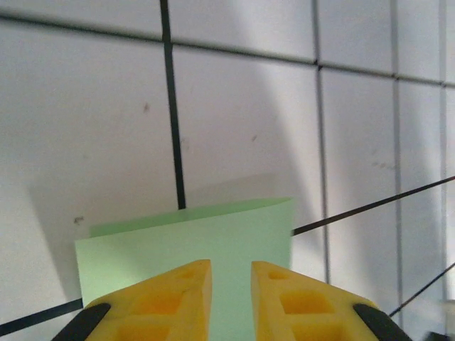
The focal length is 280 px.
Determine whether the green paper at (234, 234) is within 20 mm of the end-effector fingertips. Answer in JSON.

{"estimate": false}

